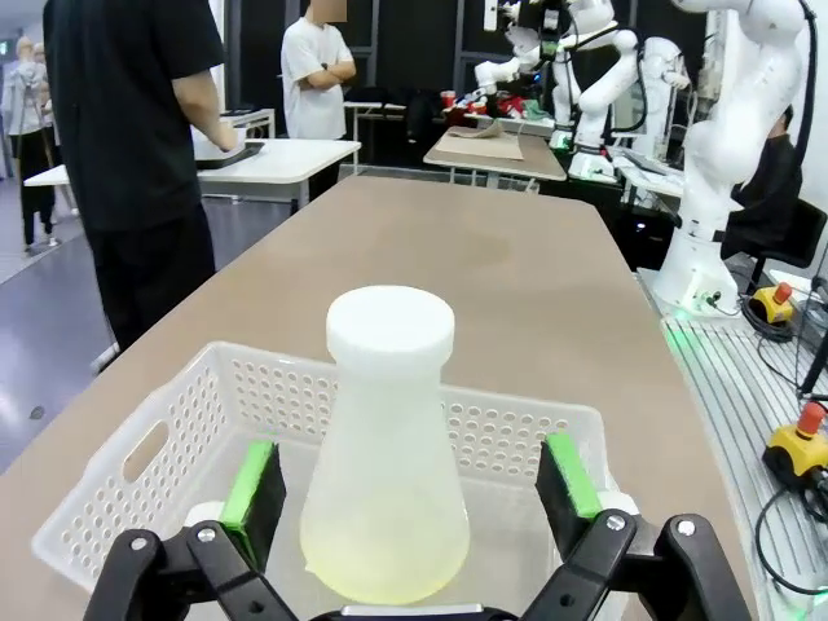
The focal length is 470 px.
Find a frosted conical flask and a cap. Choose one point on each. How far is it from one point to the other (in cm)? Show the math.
Frosted conical flask: pixel (383, 529), depth ~ 19.6 cm
Cap: pixel (386, 330), depth ~ 17.1 cm
Gap across the image ~ 9.0 cm
Depth gap = 19.6 - 17.1 = 2.5 cm
Distance = sqrt(gap across the image**2 + depth gap**2) = sqrt(9.0**2 + 2.5**2) = 9.3 cm
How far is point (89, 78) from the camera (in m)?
0.67
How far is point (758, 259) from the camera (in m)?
2.27
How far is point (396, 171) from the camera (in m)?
4.89
